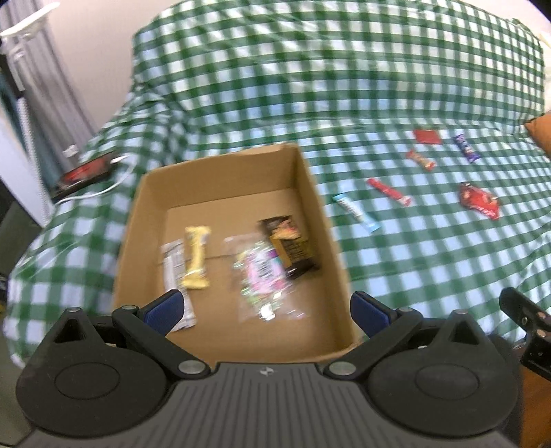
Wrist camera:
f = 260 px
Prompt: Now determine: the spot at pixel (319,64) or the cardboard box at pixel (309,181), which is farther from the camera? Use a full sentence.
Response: Of the spot at pixel (319,64) and the cardboard box at pixel (309,181), the one farther from the camera is the spot at pixel (319,64).

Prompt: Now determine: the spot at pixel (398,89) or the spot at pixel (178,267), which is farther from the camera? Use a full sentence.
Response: Of the spot at pixel (398,89) and the spot at pixel (178,267), the one farther from the camera is the spot at pixel (398,89).

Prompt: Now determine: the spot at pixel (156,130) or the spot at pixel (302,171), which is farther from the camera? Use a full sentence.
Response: Of the spot at pixel (156,130) and the spot at pixel (302,171), the one farther from the camera is the spot at pixel (156,130).

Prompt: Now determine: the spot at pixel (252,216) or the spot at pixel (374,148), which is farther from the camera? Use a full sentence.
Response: Of the spot at pixel (252,216) and the spot at pixel (374,148), the one farther from the camera is the spot at pixel (374,148).

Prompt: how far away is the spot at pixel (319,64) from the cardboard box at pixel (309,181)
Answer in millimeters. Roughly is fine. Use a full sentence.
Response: The direct distance between the cardboard box at pixel (309,181) and the spot at pixel (319,64) works out to 392 mm.

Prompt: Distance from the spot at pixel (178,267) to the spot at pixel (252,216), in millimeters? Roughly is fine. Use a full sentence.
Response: The spot at pixel (178,267) lies at a distance from the spot at pixel (252,216) of about 159 mm.

